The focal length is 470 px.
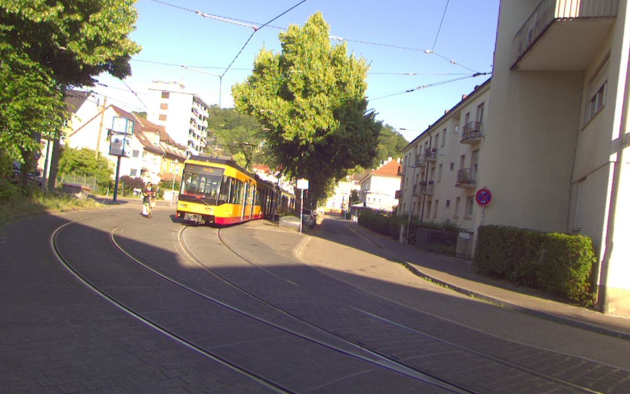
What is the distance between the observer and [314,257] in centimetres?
1577

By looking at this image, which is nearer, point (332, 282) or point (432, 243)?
point (332, 282)

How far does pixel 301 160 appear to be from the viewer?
32.7 meters

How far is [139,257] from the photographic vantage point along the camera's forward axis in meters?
10.2

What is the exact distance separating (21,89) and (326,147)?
21813 mm

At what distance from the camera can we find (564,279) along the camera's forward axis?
1146cm

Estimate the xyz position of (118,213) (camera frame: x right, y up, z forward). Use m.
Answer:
(-10.48, -0.85, 24.99)

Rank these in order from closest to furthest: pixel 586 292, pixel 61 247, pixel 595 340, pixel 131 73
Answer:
pixel 595 340 → pixel 61 247 → pixel 586 292 → pixel 131 73

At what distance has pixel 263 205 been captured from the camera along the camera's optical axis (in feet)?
126

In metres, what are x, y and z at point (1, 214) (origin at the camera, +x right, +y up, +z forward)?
(-9.22, -0.50, 13.68)

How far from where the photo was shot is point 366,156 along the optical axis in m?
30.2

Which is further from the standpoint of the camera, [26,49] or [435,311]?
[26,49]

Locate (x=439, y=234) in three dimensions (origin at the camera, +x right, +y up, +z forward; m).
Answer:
(7.39, -2.14, 28.28)

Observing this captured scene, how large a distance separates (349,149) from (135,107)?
13.5 meters

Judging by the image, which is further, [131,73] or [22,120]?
[131,73]

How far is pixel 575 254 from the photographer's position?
1134cm

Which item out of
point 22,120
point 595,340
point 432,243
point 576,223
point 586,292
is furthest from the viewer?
point 432,243

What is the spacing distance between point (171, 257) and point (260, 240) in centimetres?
826

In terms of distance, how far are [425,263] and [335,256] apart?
3855 mm

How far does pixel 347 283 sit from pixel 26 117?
12781 mm

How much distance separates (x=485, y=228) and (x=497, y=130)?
3431 mm

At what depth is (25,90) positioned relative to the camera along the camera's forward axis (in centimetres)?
1578

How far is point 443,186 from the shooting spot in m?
38.6
